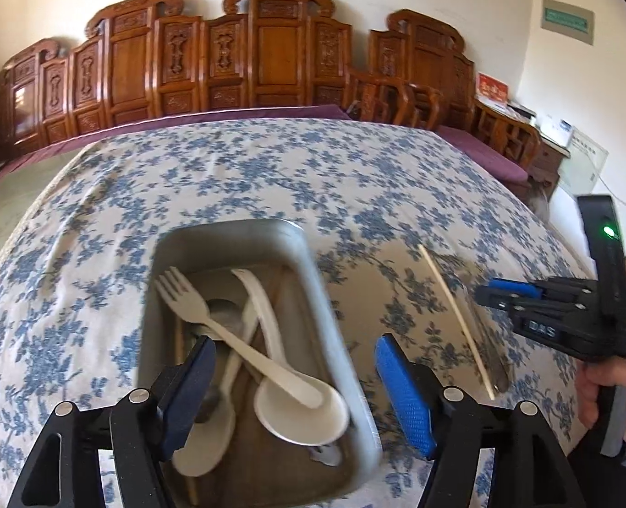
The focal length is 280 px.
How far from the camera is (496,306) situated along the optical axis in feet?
0.69

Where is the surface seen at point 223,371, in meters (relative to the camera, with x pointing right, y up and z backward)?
(-0.064, -0.085, -0.184)

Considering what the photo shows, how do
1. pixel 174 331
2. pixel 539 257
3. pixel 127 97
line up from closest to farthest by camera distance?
1. pixel 174 331
2. pixel 539 257
3. pixel 127 97

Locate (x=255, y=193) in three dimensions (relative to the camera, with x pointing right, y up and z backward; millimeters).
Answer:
(-76, 82, -368)

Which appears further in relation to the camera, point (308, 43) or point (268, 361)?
point (308, 43)

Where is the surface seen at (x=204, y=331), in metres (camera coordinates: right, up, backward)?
(-0.082, -0.059, -0.198)

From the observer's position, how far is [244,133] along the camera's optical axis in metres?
0.55

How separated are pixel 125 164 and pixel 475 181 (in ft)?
2.30

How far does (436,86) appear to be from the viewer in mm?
1262

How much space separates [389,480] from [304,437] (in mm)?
72

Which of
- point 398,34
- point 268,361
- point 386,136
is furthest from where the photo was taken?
point 398,34

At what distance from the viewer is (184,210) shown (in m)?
0.33

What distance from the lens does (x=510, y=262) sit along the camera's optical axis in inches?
12.90

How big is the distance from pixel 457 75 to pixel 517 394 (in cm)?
170.9

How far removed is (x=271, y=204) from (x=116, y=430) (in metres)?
0.32

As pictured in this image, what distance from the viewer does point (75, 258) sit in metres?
0.24

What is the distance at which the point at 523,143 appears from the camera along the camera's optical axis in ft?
3.48

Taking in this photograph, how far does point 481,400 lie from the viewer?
0.601 feet

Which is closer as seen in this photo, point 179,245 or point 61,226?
point 179,245

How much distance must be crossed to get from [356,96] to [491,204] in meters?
0.92

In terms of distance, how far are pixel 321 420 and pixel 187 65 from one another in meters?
1.39

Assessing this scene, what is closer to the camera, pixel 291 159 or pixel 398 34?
pixel 291 159

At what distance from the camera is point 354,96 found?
1.14m
